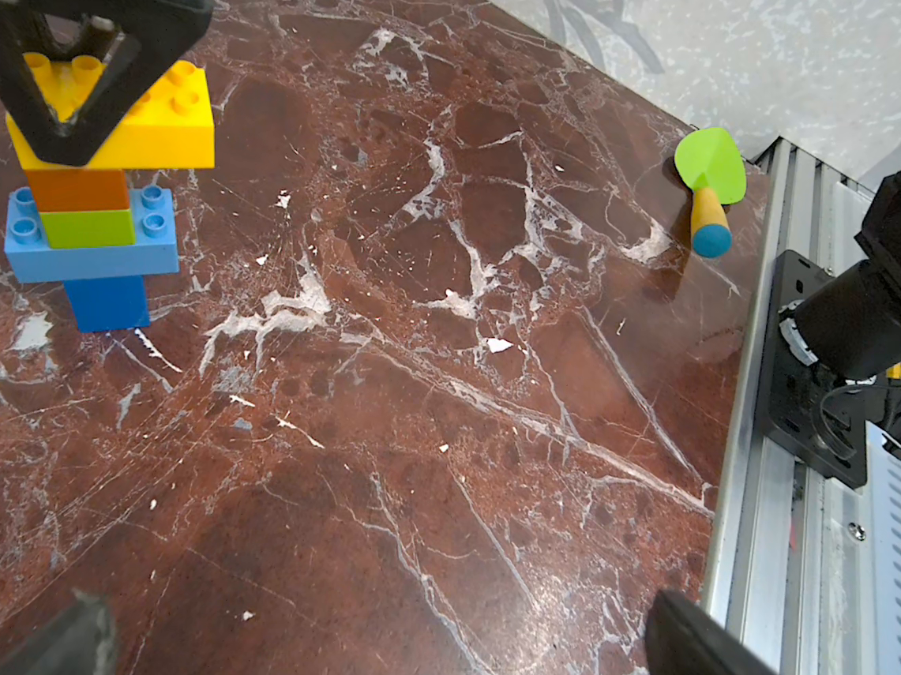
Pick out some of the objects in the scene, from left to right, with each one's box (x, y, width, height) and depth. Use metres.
blue toy brick: [5, 186, 174, 97]; 0.211 m
lime green toy brick: [39, 209, 97, 40]; 0.212 m
blue toy brick: [64, 276, 86, 56]; 0.251 m
green toy shovel: [674, 127, 72, 131]; 0.501 m

